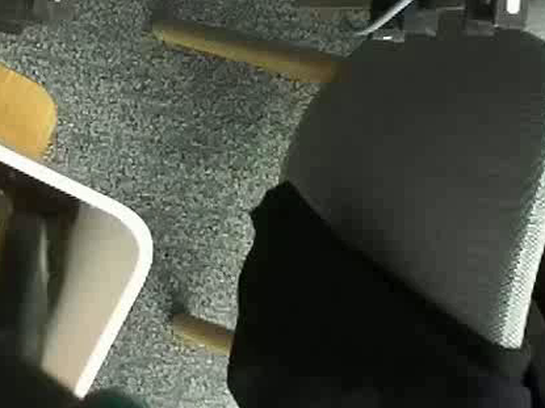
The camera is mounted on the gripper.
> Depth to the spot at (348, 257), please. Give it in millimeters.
It's roughly 731 millimeters from the lens.
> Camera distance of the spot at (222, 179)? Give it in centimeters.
The depth is 137.0 centimeters.
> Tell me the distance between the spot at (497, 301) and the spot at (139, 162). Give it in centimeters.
They're about 78.7 centimeters apart.
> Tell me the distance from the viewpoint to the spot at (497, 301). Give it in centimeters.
The spot at (497, 301) sits about 60.6 centimeters away.
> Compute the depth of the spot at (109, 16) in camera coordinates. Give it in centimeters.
Looks like 125.6 centimeters.
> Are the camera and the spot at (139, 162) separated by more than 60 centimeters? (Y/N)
Y.
